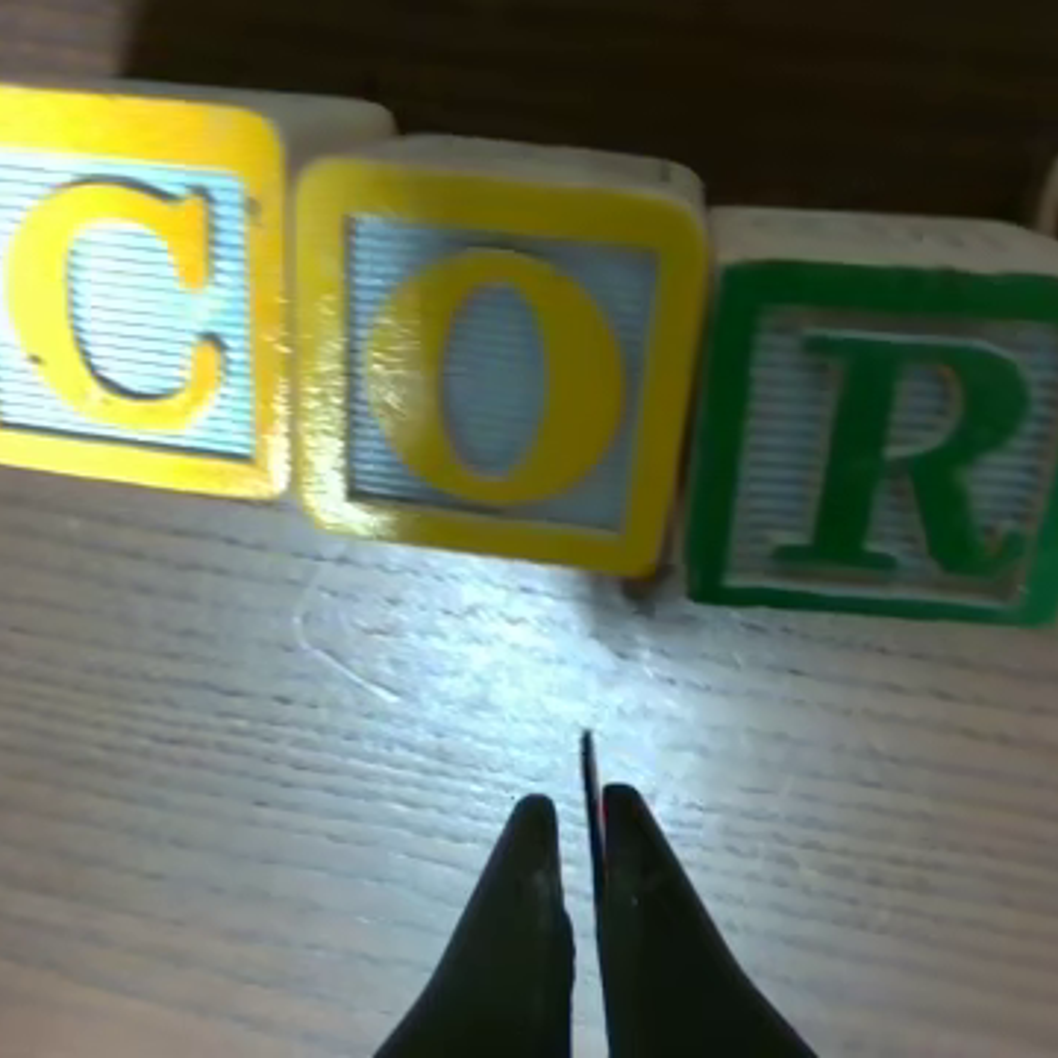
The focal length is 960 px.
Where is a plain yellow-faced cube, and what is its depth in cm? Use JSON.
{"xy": [498, 289], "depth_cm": 6.9}
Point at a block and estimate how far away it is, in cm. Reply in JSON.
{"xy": [95, 195], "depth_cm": 7.0}
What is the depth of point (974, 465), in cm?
6.9
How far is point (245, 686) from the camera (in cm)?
12.4
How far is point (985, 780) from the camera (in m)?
0.116
